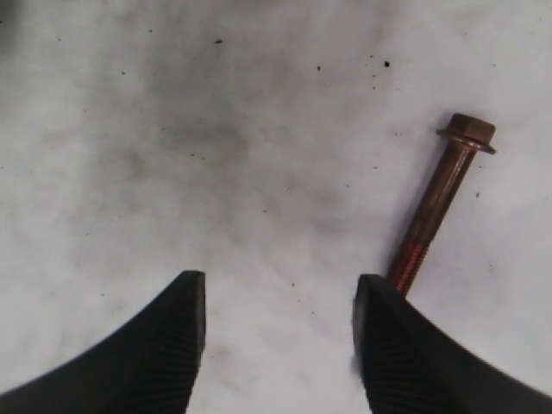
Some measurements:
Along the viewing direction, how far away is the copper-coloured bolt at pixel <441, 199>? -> roughly 153 mm
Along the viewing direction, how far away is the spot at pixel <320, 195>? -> roughly 164 mm
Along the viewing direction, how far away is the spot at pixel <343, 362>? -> roughly 172 mm
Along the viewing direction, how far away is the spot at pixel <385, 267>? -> roughly 165 mm
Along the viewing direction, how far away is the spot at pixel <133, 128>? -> roughly 167 mm
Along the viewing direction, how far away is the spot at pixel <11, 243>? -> roughly 178 mm
